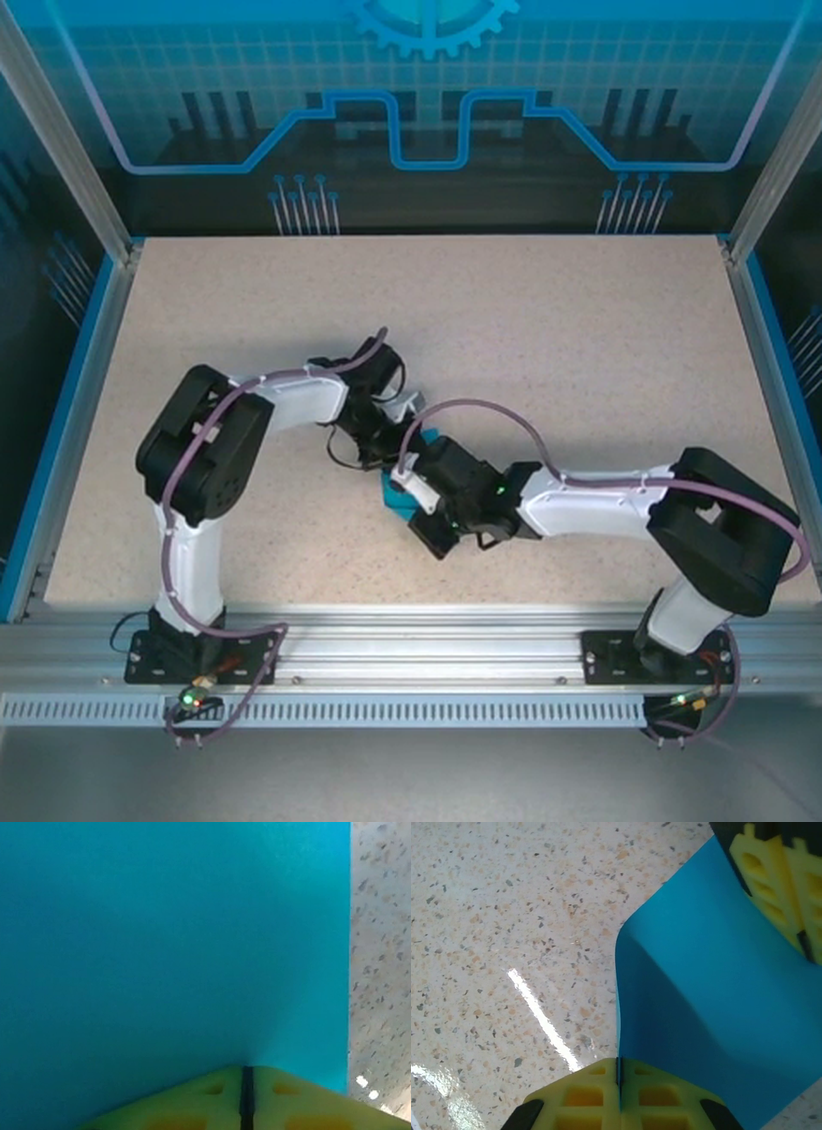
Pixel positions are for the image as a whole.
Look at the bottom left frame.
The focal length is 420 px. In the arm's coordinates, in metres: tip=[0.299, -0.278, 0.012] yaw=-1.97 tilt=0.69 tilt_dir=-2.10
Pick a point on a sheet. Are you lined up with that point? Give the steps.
Sheet: pixel (114, 912)
Spot straight below the gripper: (240, 1080)
Error right in the picture ≈ -0.022 m
Error up in the picture ≈ 0.052 m
Picture right, in the arm's axes = (cos(yaw), sin(yaw)) = (cos(-1.97), sin(-1.97)) = (-0.389, -0.921)
Picture up, in the arm's axes = (-sin(yaw), cos(yaw)) = (0.921, -0.389)
Move = error right * picture right + error up * picture up = -0.022 * (-0.389, -0.921) + 0.052 * (0.921, -0.389) = (0.056, 0.000) m
Goal = tip + move = (0.299, -0.278) + (0.056, 0.000) = (0.355, -0.278) m
Length of the move = sqrt(0.056^2 + 0.000^2) = 0.056 m
Lined up (within 0.02 m)? 0.056 >= 0.02, so no
